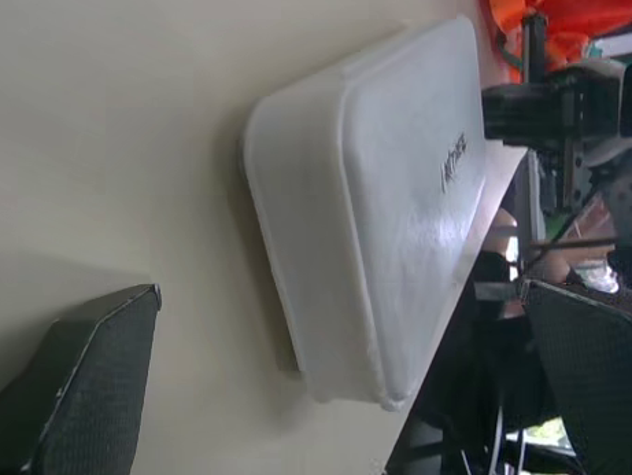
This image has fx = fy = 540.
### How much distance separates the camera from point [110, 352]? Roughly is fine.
About 73 millimetres

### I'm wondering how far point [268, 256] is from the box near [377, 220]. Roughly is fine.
About 34 millimetres

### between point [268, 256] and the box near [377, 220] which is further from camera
Point [268, 256]

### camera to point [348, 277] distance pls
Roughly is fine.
About 115 millimetres

